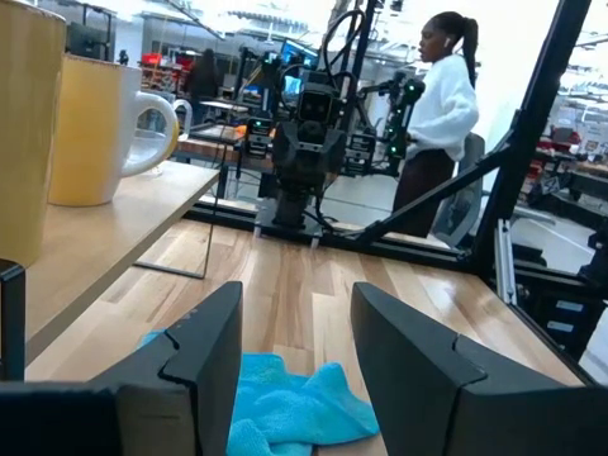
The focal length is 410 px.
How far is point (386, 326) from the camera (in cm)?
8.2
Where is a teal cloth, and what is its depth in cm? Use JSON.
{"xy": [298, 412], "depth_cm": 30.9}
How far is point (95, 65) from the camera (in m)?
0.259
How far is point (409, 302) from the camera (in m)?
0.595
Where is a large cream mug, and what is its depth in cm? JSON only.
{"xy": [104, 101], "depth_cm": 26.8}
